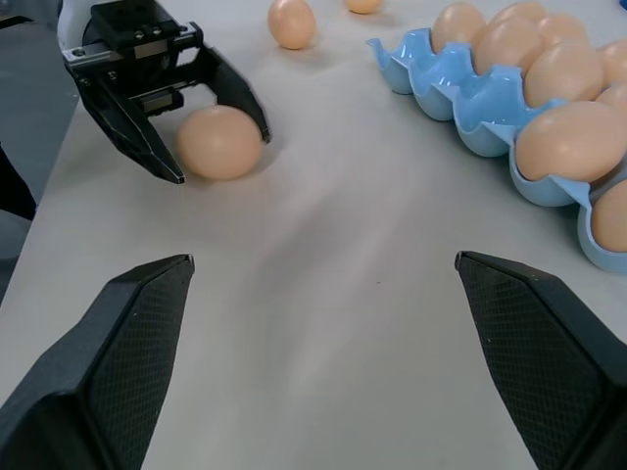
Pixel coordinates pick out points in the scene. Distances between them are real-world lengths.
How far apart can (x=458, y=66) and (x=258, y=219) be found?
0.541 feet

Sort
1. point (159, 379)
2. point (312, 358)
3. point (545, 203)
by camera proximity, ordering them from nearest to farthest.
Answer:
point (159, 379)
point (312, 358)
point (545, 203)

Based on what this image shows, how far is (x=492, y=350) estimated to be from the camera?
8.6cm

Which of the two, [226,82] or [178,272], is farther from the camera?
[226,82]

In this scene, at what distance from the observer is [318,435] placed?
128 mm

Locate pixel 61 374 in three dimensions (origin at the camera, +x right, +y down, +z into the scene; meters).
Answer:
(-0.036, 0.020, 0.056)

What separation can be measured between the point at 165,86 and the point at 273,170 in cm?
8.3

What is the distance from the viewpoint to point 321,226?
19.2 cm

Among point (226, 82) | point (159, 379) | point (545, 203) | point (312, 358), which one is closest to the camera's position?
point (159, 379)

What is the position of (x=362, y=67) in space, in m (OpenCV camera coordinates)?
(0.044, -0.133, 0.303)

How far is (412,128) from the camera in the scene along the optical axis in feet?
0.803

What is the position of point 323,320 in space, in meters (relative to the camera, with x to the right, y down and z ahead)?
(0.007, 0.035, 0.157)

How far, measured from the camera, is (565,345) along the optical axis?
0.062 m

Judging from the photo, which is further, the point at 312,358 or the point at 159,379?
the point at 312,358

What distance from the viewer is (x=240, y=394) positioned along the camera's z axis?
0.137m

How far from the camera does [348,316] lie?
15.7 cm

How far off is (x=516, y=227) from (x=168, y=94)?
206 mm

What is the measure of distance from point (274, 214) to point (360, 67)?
0.172 metres

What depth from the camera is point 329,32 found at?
35.3cm

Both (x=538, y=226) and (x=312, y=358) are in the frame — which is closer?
(x=312, y=358)

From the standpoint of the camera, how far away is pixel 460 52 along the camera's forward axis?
0.243 m

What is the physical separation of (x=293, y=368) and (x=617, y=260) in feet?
0.442

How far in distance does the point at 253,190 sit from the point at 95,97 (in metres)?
0.092
